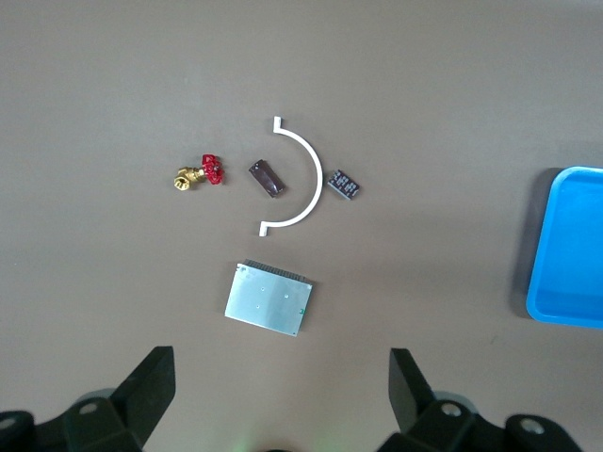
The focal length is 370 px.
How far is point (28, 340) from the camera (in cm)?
68.8
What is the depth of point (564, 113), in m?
0.58
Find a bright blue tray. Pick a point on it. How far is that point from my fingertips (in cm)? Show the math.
Where the fingertips would meet: pixel (281, 367), depth ≈ 16.4 cm
Bright blue tray: pixel (568, 310), depth ≈ 63.3 cm
Forward = object depth - fingertip depth = 63.3 - 16.4 = 46.9 cm
Right of the fingertips ≈ 47.2 cm
Down from the fingertips ≈ 7.8 cm
Straight-line distance = √(forward² + right² + down²) = √(46.9² + 47.2² + 7.8²) = 67.0 cm
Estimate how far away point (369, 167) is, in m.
0.61
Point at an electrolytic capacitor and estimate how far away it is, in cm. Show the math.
Pixel: (267, 178)
Opposite edges: (255, 163), (280, 193)
Apparent size = √((280 - 255)² + (193 - 163)²) = 39 px
Real size ≈ 6.4 cm
Distance from the camera = focal length × real size / apparent size = 370 × 6.4 / 39 = 60.7 cm
